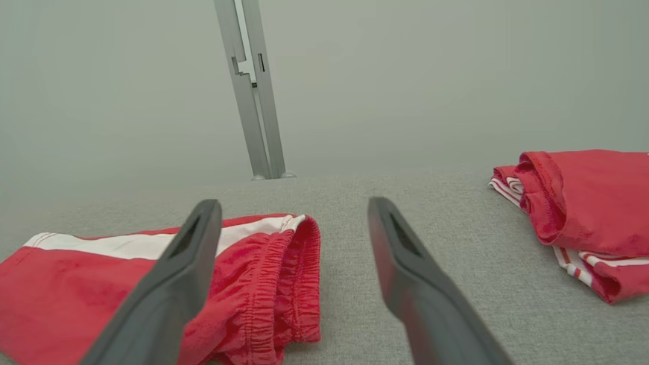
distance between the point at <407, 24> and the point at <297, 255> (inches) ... 22.0
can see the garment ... True.
